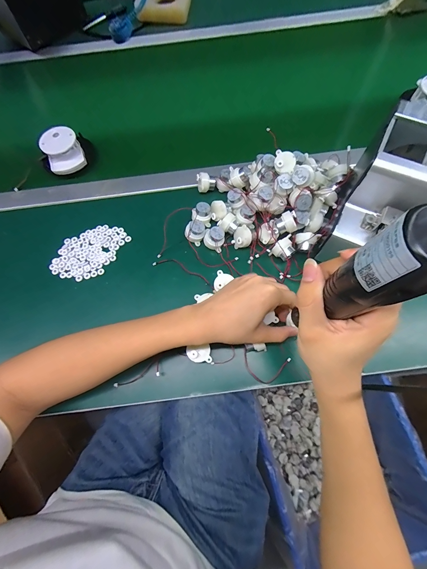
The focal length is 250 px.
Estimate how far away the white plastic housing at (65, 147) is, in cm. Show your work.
Edges: (51, 128), (73, 173)
True span ≈ 9.3 cm
Span in the image = √((73 - 51)² + (173 - 128)²) = 50 px
Depth = focal length · true span / span in the image = 250 · 9.3 / 50 = 46.5 cm
